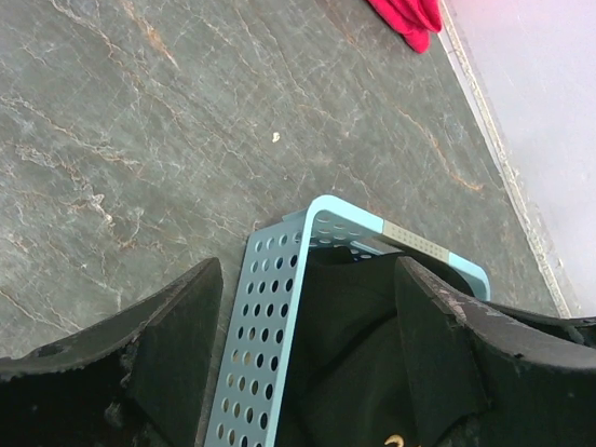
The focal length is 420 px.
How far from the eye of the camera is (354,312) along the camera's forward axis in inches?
9.82

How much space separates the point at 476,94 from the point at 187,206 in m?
0.44

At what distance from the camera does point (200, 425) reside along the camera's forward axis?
26.6cm

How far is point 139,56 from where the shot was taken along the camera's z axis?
28.7 centimetres

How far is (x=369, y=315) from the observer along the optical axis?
0.25m

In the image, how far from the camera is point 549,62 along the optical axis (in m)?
0.49

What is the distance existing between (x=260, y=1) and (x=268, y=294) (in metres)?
0.26

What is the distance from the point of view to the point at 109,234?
25.8 cm

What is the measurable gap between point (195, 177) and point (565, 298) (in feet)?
1.95

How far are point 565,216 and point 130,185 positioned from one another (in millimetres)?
561

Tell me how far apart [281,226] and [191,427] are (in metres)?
0.17

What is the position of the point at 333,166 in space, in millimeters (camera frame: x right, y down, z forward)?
(32, -52, 383)

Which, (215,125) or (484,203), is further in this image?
(484,203)

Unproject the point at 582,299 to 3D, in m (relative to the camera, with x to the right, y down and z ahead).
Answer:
(0.423, 0.113, 0.608)

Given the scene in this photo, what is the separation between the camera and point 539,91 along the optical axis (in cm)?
51.3

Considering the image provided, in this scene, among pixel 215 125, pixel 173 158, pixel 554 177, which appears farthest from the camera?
pixel 554 177

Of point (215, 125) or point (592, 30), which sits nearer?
point (215, 125)

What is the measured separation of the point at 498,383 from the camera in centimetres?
6.7

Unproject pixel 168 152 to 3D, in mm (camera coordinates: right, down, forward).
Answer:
(-88, -48, 290)

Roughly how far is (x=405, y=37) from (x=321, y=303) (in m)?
0.36

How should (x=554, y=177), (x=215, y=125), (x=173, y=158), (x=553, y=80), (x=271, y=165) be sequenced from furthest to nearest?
(x=554, y=177), (x=553, y=80), (x=271, y=165), (x=215, y=125), (x=173, y=158)

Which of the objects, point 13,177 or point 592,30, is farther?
point 592,30

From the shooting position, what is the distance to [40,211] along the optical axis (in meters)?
0.24
